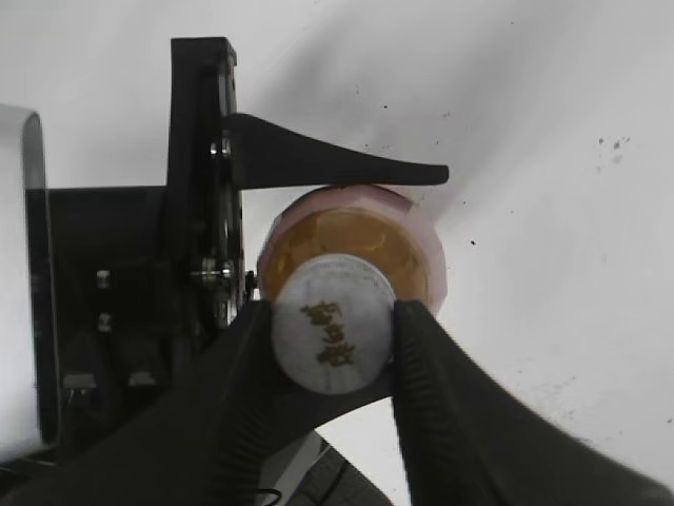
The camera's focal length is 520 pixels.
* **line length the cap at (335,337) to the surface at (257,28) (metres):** 0.253
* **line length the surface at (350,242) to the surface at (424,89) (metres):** 0.196
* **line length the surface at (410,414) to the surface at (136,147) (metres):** 0.283
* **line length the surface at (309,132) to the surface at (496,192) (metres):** 0.118
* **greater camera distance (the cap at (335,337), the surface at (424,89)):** surface at (424,89)
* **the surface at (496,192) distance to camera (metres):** 0.308
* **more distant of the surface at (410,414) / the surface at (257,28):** surface at (257,28)
